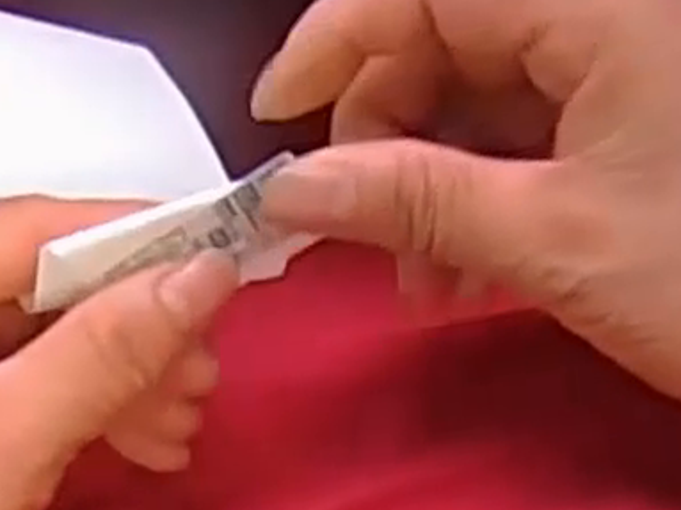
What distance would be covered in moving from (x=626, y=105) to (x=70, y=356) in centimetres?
11.2

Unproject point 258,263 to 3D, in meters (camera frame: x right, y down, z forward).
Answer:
(-0.017, 0.002, 0.276)

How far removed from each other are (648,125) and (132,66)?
4.88 inches

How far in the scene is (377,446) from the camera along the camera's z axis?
0.307m

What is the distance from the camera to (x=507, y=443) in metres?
0.303

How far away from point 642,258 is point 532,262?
0.066 feet

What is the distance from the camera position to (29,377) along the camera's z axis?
242mm

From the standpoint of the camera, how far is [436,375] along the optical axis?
0.313m

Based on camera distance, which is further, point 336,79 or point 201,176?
point 201,176

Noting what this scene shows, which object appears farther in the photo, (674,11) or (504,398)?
(504,398)

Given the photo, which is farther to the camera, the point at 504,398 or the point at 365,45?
the point at 504,398

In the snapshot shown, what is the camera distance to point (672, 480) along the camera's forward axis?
0.287m

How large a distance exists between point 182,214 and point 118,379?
0.035 m

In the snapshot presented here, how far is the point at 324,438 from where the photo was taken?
1.014 feet

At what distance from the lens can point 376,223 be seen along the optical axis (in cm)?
25.6

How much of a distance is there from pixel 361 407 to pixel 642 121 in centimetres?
10.6

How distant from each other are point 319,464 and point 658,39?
12.6 centimetres

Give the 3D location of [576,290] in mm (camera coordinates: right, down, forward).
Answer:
(43, 6, 245)

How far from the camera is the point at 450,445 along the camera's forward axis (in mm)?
306

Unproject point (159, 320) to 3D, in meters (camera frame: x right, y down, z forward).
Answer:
(-0.035, 0.013, 0.255)

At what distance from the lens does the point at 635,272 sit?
24.0 centimetres
